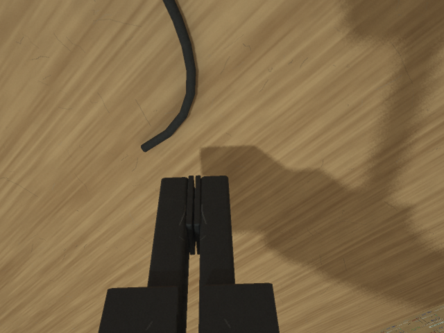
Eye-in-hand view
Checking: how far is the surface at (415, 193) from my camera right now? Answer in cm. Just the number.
21.8
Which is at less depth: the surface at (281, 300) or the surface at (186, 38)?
surface at (186, 38)
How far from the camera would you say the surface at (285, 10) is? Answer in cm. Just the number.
15.0
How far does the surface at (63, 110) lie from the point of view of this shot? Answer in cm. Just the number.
17.6
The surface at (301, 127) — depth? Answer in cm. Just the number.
18.7
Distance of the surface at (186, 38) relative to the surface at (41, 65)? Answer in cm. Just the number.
6.5
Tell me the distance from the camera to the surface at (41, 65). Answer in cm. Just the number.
16.1
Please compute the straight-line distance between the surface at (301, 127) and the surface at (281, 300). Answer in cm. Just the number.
15.7
